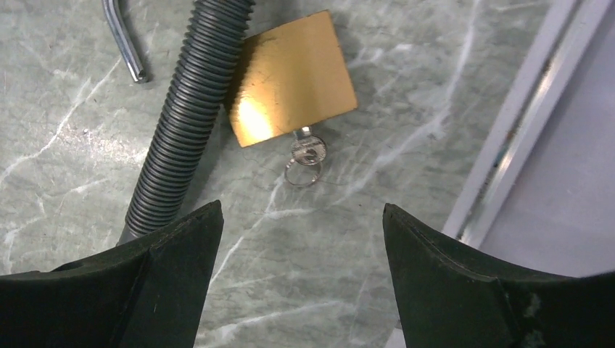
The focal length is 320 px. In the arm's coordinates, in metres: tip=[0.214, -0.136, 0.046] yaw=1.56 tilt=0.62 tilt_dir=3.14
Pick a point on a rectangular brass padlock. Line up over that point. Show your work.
Rectangular brass padlock: at (291, 90)
Going straight down, the gripper lands at: (304, 187)
Gap right in the picture ~ -0.005 m
Gap up in the picture ~ 0.056 m
Picture right, in the arm's axes = (cos(yaw), sin(yaw)) = (cos(1.56), sin(1.56)) = (0.011, 1.000)
Picture up, in the arm's axes = (-sin(yaw), cos(yaw)) = (-1.000, 0.011)
Move = gap right * picture right + gap up * picture up = -0.005 * (0.011, 1.000) + 0.056 * (-1.000, 0.011) = (-0.056, -0.004) m
Goal = tip + move = (0.214, -0.136) + (-0.056, -0.004) = (0.158, -0.140) m
Distance to move = sqrt((-0.056)**2 + (-0.004)**2) = 0.056 m
Lined up already (within 0.02 m)? 0.056 >= 0.02, so no
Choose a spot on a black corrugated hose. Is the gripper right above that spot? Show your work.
Black corrugated hose: at (220, 17)
Going straight down, the gripper lands at: (304, 187)
Gap right in the picture ~ -0.032 m
Gap up in the picture ~ 0.086 m
Picture right, in the arm's axes = (cos(yaw), sin(yaw)) = (cos(1.56), sin(1.56)) = (0.011, 1.000)
Picture up, in the arm's axes = (-sin(yaw), cos(yaw)) = (-1.000, 0.011)
Move = gap right * picture right + gap up * picture up = -0.032 * (0.011, 1.000) + 0.086 * (-1.000, 0.011) = (-0.086, -0.031) m
Goal = tip + move = (0.214, -0.136) + (-0.086, -0.031) = (0.128, -0.167) m
Distance to move = sqrt((-0.086)**2 + (-0.031)**2) = 0.091 m
Lined up (within 0.02 m)? 0.091 >= 0.02, so no
